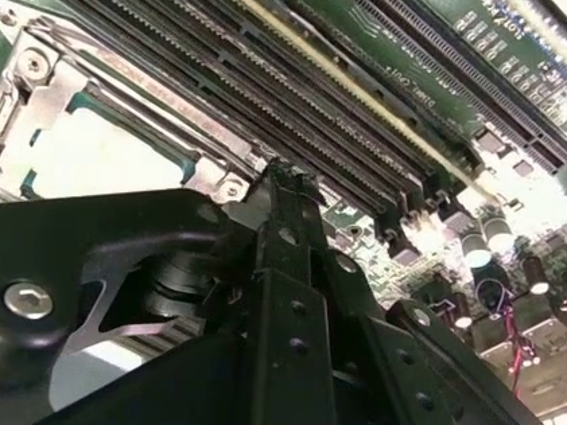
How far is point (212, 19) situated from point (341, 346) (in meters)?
0.090

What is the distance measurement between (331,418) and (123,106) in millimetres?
116

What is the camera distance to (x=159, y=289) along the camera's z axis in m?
0.107

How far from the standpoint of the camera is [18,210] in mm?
81

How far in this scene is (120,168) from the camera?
0.166 m

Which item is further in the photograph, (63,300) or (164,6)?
(164,6)

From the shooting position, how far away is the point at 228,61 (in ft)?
0.483

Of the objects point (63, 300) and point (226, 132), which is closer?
point (63, 300)

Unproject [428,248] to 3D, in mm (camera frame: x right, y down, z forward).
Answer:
(44, 11, 166)

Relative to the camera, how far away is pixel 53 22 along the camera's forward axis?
0.143m

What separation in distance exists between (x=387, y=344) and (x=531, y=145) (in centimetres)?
8.6

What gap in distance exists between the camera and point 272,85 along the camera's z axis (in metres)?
0.151

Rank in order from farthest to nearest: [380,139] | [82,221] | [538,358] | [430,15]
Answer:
1. [538,358]
2. [380,139]
3. [430,15]
4. [82,221]

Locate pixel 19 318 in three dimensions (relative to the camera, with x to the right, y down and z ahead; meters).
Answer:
(-0.033, 0.013, 0.065)

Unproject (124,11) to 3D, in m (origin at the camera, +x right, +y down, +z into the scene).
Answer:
(-0.042, -0.053, 0.139)

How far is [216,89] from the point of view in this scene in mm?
153

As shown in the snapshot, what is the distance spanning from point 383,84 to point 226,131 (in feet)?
0.155

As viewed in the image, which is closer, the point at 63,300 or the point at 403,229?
the point at 63,300

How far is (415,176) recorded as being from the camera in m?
0.166

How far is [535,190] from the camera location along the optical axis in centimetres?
17.1

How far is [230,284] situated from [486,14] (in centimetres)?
9.3

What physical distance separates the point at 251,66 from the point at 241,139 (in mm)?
24

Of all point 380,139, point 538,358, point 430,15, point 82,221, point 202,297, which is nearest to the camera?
point 82,221
